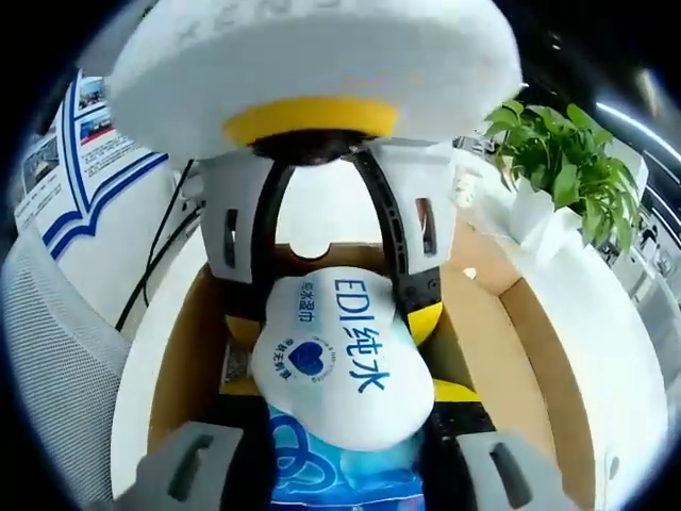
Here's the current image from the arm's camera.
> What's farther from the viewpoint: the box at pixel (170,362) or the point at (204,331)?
the point at (204,331)
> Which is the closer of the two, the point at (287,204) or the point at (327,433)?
the point at (327,433)
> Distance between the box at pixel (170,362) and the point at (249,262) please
2.9 inches
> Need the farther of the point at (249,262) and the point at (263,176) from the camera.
the point at (249,262)
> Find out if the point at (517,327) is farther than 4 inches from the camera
yep
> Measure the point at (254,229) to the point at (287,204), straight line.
13.0 inches
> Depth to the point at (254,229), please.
3.4 inches
